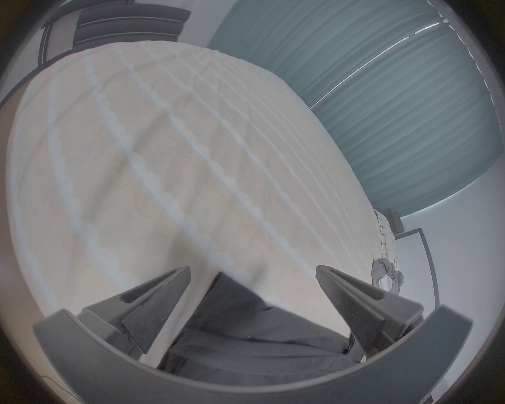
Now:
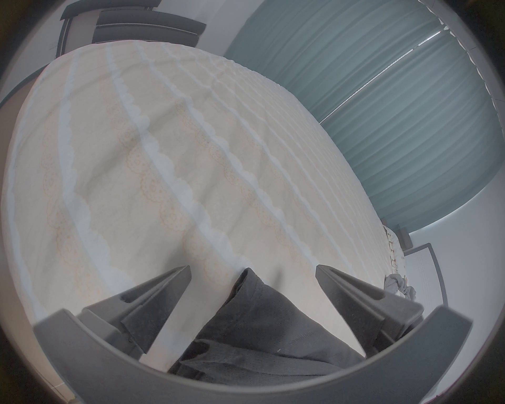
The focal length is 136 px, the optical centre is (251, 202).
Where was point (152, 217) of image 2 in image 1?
[148, 229]
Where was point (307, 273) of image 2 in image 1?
[286, 263]
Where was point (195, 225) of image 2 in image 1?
[183, 232]
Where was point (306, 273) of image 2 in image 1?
[284, 264]
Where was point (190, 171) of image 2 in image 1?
[175, 184]
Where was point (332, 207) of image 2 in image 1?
[315, 198]
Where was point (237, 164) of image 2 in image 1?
[218, 170]
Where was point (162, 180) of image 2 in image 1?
[152, 196]
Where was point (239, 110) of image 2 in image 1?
[221, 110]
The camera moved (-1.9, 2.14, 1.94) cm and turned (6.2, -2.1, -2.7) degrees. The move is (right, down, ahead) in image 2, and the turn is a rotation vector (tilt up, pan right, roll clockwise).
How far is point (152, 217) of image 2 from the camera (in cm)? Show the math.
Match in image 1: (148, 229)
Lens distortion: too large to triangulate
Estimated depth ~ 8.6 cm
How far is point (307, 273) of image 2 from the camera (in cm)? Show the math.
Match in image 1: (286, 263)
Lens distortion: too large to triangulate
Estimated depth ~ 15.3 cm
